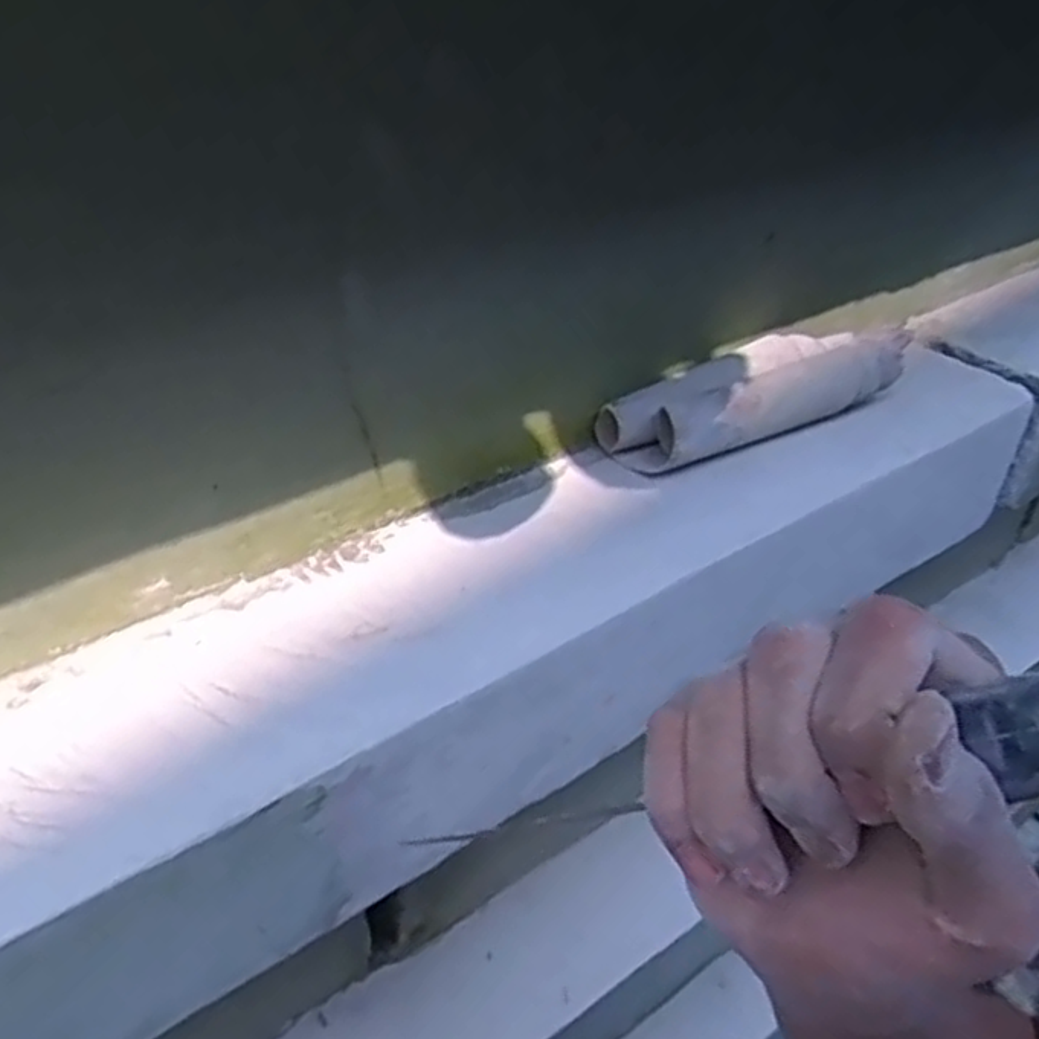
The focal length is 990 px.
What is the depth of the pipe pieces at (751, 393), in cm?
43.3
